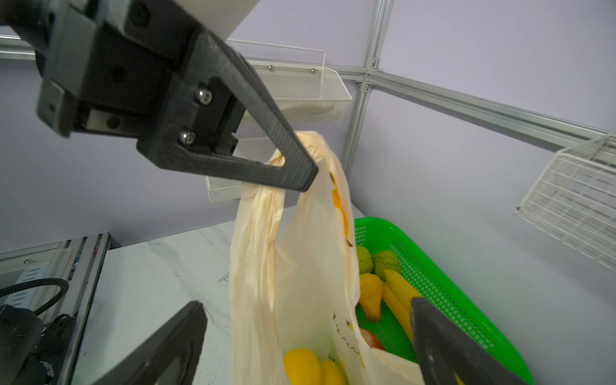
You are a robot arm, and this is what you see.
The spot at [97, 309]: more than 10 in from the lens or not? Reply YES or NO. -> YES
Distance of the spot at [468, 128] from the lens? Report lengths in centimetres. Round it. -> Its depth is about 45 cm.
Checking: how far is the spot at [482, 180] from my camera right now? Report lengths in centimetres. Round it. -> About 44 cm from the camera.
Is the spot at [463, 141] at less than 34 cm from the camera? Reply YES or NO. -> NO
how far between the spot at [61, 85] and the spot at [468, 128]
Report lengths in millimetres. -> It comes to 574 mm.
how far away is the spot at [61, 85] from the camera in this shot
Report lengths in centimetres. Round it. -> The depth is 8 cm.
